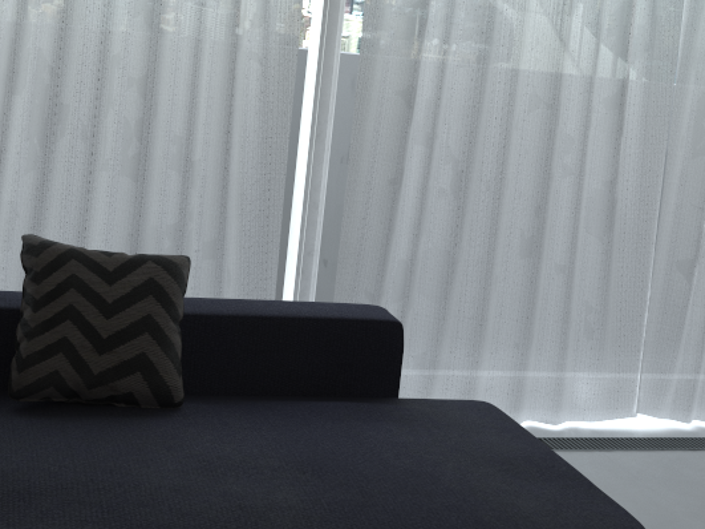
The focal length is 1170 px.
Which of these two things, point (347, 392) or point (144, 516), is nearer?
point (144, 516)

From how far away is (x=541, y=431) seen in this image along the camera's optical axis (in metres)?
3.98

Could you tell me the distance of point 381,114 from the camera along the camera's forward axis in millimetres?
3643

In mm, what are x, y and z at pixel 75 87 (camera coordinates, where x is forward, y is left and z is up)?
(3372, 812, 514)

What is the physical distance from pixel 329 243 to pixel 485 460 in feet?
4.32

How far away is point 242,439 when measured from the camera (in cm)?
260

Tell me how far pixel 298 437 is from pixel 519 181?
4.92ft

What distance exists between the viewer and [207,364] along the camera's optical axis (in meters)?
2.98

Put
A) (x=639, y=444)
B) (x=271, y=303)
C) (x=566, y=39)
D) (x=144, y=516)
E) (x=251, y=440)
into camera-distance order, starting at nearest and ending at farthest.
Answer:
(x=144, y=516) < (x=251, y=440) < (x=271, y=303) < (x=566, y=39) < (x=639, y=444)

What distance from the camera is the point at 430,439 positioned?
2.80 metres

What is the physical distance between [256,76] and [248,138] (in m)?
0.19

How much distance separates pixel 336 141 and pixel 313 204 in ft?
0.76

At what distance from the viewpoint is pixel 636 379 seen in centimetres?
410

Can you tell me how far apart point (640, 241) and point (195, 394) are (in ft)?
5.69

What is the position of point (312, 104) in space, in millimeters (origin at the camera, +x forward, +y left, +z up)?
(3675, 126, 503)

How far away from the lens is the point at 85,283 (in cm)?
276

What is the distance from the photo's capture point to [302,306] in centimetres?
311

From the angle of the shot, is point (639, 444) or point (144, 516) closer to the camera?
point (144, 516)

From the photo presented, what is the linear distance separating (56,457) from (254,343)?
74 centimetres

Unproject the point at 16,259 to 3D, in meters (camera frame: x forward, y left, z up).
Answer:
(3.42, 0.98, 0.01)

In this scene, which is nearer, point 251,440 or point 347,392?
point 251,440

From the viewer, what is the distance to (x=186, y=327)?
9.65 ft

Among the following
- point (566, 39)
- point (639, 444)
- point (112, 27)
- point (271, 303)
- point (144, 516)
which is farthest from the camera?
point (639, 444)
